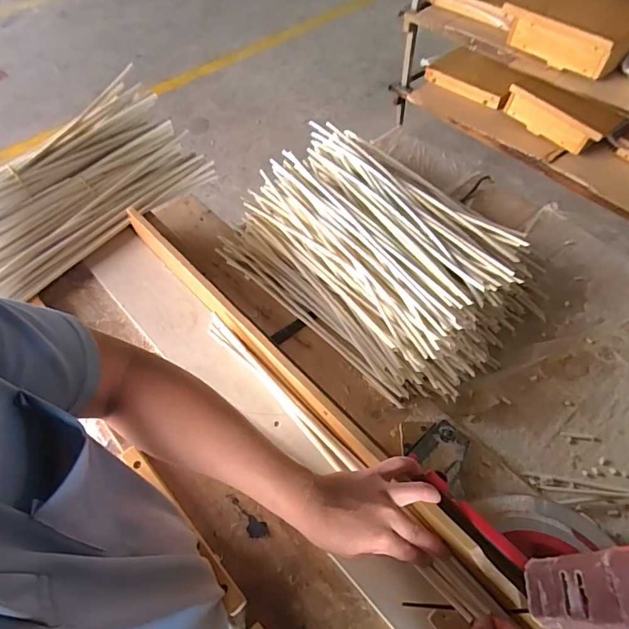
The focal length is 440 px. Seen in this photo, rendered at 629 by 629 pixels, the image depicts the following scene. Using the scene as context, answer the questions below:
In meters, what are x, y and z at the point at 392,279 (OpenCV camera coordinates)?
(0.126, -0.056, 0.722)

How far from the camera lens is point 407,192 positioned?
873mm

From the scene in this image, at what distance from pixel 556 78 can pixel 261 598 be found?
1840mm

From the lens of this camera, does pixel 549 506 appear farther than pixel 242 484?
Yes

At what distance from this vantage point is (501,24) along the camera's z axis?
1653mm

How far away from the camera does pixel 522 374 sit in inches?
30.09

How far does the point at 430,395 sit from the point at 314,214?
379mm

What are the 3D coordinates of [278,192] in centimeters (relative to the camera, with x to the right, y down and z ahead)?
(-7.1, -23.6, 86.7)

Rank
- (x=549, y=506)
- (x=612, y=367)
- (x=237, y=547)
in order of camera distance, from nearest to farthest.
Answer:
(x=237, y=547), (x=549, y=506), (x=612, y=367)

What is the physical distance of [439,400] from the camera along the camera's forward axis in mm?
714

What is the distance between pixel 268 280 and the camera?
0.840 meters

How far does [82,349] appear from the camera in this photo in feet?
1.176

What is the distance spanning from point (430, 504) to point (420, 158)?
881 millimetres

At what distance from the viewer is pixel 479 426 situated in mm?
708

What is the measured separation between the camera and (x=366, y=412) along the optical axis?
68.4 cm

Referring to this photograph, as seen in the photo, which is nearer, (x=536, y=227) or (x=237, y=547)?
(x=237, y=547)

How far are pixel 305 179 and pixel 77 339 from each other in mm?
596

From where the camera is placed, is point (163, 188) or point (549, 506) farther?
point (163, 188)

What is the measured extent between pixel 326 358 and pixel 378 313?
0.116 m

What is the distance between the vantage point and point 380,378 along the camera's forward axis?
70.9 cm

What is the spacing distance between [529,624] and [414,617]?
0.358 feet

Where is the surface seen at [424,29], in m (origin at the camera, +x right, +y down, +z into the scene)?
(0.442, -1.156, 1.882)

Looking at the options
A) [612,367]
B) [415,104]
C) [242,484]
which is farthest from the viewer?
[415,104]
